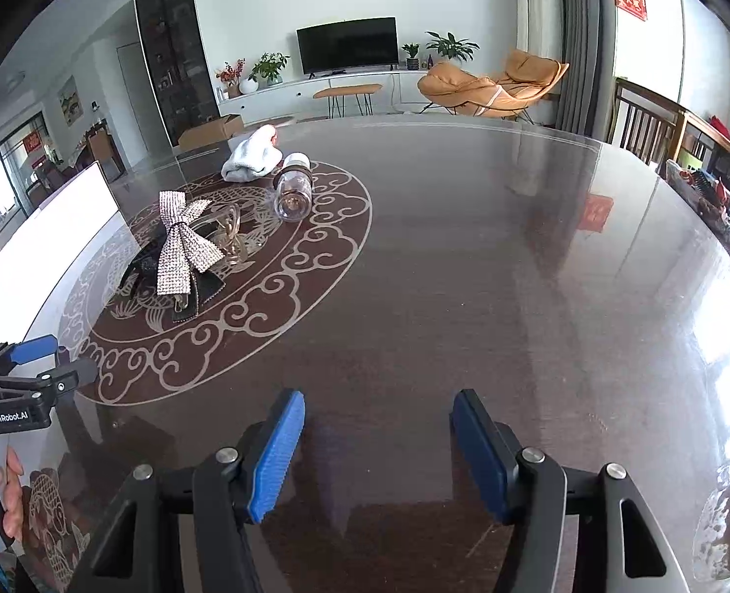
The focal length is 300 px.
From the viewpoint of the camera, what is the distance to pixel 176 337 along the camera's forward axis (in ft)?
0.555

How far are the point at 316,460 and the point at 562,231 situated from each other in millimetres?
240

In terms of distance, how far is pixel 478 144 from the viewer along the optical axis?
1.119ft

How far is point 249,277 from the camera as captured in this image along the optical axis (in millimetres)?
200

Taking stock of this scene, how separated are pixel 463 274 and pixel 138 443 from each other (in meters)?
0.224

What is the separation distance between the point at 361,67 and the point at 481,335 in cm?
295.7

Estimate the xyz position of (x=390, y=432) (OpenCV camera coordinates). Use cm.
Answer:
(1.1, 6.0, 12.3)

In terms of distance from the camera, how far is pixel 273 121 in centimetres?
237.5

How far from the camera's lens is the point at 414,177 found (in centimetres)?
27.7

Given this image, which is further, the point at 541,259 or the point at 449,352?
the point at 541,259

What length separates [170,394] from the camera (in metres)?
0.141

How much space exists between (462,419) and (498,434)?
0.067 feet

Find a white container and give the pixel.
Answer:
(59,215)

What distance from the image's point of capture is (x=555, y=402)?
120mm

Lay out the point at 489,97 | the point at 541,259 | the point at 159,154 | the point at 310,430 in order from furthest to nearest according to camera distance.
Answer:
the point at 159,154 → the point at 489,97 → the point at 541,259 → the point at 310,430

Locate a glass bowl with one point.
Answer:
(729,521)

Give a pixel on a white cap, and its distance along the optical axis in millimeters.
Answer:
(297, 160), 279 millimeters

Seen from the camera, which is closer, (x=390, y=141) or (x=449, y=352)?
(x=449, y=352)

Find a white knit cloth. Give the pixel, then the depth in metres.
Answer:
(252, 159), 0.285 metres

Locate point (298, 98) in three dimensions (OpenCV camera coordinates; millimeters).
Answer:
(-630, -1836, 2319)

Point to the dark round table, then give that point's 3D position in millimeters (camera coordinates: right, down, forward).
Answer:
[519,274], at (100, -15, 178)

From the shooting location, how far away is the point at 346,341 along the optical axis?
0.158 metres
